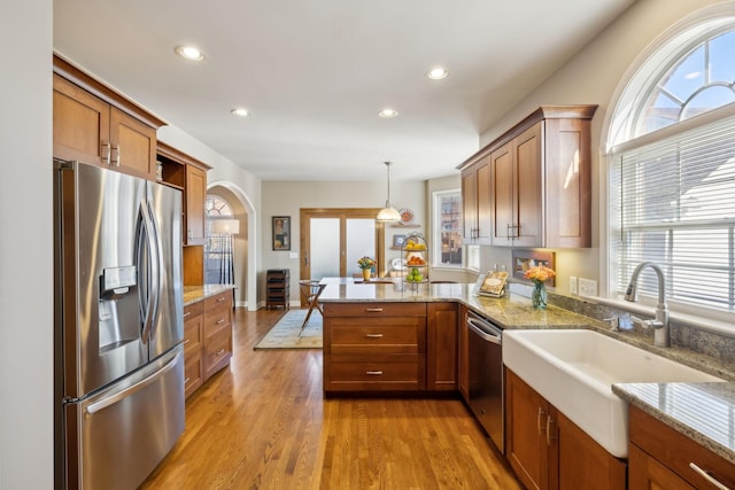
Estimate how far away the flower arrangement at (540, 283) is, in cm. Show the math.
Endpoints: (540, 264), (539, 309)
Real span ~ 32.0 cm
Span in the image = sqrt((540 - 539)**2 + (309 - 264)**2) = 45 px
Focal length ~ 350 px
Distance from the camera = focal length * real span / span in the image = 350 * 32.0 / 45 = 248.9 cm
